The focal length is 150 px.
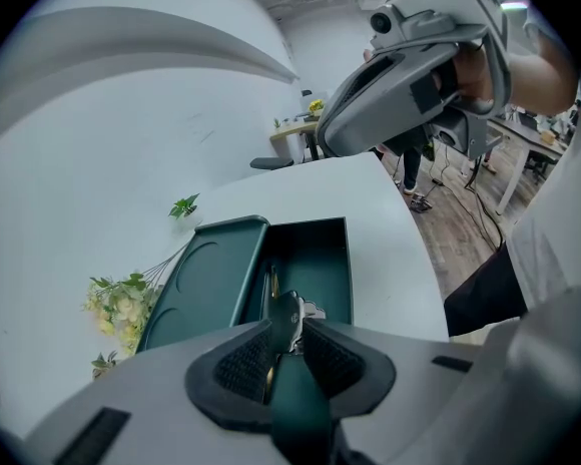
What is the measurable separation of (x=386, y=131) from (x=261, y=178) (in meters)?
0.455

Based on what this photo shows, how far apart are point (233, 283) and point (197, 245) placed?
0.113 meters

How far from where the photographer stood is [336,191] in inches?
12.08

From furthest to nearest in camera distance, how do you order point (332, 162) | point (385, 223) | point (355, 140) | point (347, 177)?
point (332, 162) → point (347, 177) → point (385, 223) → point (355, 140)

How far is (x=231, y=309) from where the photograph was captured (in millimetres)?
125

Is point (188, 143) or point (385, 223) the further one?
point (188, 143)

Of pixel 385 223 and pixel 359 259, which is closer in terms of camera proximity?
pixel 359 259

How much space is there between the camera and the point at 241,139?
31.78 inches

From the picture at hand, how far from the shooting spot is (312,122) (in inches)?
42.42

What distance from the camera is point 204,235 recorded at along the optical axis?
22.1cm

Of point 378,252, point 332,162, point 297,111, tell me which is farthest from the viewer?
point 297,111

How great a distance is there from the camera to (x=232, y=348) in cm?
5.9

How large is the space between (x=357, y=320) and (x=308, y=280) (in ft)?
0.249

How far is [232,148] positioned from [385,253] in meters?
0.842

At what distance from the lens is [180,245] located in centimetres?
36.9

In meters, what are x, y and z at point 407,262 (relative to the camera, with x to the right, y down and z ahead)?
(0.150, 0.036, 0.165)

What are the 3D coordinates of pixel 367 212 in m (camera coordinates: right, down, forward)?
(0.130, -0.034, 0.242)

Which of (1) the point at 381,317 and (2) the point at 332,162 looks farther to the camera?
(2) the point at 332,162

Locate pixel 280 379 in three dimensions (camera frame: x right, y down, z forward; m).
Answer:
(-0.008, 0.149, 0.115)

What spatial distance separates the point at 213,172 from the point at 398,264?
27.70 inches

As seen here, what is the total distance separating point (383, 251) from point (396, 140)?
0.138m

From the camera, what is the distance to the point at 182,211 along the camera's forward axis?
0.380 m

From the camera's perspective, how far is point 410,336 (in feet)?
0.364
